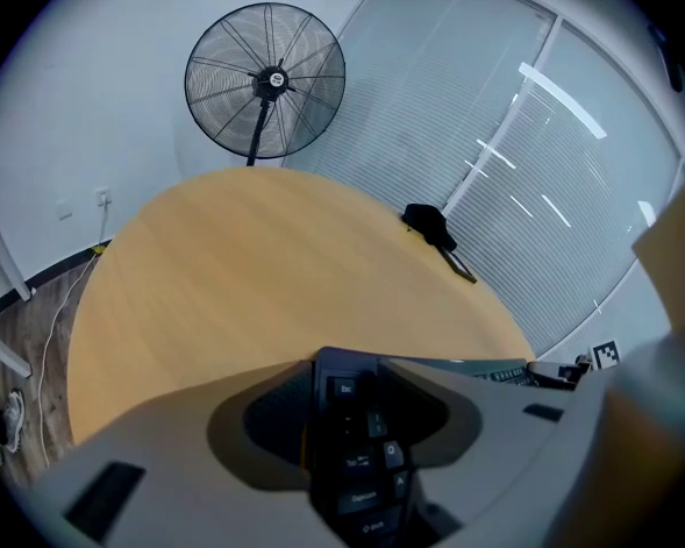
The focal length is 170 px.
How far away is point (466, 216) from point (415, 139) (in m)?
0.45

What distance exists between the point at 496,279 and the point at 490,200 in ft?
1.29

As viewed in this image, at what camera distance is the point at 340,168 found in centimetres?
91.6

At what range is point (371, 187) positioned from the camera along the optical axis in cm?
88.0

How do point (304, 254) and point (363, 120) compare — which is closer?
point (304, 254)

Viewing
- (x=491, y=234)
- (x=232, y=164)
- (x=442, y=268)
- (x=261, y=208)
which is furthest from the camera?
(x=232, y=164)

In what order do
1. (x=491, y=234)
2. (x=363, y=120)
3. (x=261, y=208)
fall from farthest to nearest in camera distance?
(x=363, y=120)
(x=491, y=234)
(x=261, y=208)

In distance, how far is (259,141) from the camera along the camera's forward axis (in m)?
0.73

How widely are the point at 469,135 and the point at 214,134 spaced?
1.12m

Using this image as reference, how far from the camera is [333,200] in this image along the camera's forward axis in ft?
1.37

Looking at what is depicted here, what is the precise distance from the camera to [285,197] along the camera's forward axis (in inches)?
12.30

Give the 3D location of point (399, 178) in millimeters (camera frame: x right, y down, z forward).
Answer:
(285, -481, 795)

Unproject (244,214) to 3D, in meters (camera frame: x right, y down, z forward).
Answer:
(-0.131, -0.080, 0.212)

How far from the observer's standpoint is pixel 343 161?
89.2 cm

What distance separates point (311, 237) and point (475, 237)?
0.84 m

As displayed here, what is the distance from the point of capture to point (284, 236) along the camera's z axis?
0.708 ft

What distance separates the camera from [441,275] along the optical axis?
0.38 meters

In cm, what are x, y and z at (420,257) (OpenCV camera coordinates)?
(18.6, -3.9, 39.7)

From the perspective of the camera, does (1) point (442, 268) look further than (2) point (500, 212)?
No

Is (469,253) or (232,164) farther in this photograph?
(232,164)

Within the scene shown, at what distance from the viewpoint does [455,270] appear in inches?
18.29

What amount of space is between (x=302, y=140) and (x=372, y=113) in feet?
1.28

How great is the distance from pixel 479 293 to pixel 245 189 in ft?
2.07
